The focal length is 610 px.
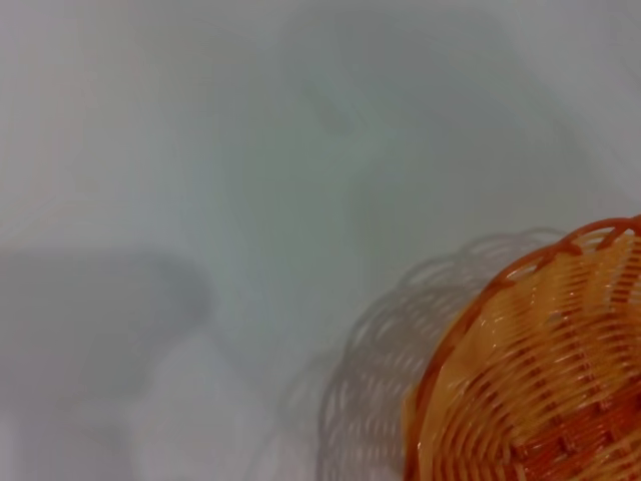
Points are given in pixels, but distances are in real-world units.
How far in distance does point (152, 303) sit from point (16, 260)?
0.045m

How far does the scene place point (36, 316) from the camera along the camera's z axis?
0.196 metres

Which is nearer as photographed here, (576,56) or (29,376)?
(29,376)

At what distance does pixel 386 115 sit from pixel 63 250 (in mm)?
139

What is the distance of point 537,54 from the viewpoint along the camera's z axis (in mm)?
296

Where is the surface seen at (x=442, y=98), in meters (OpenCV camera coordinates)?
(0.057, -0.064, 0.272)

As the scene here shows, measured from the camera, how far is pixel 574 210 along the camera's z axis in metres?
0.274

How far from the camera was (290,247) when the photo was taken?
0.227m

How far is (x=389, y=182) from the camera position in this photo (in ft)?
0.819

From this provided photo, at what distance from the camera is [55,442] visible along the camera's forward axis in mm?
186

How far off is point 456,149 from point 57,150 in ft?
0.523

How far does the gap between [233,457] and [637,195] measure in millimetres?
219

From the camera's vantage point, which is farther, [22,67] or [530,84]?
[530,84]

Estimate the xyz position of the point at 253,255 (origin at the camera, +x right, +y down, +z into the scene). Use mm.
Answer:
(-22, 4, 222)

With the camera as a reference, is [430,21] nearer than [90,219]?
No

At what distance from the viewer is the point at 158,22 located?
239 millimetres

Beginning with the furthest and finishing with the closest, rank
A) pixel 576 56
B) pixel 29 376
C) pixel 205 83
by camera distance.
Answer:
pixel 576 56
pixel 205 83
pixel 29 376

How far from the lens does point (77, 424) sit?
0.190 m

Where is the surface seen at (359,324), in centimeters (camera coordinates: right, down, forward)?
(1.7, 3.0, 22.6)

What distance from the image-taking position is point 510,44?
0.961 feet

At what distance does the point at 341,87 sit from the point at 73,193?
4.57 inches

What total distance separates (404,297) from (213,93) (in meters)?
0.108

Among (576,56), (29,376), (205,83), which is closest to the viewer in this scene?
(29,376)
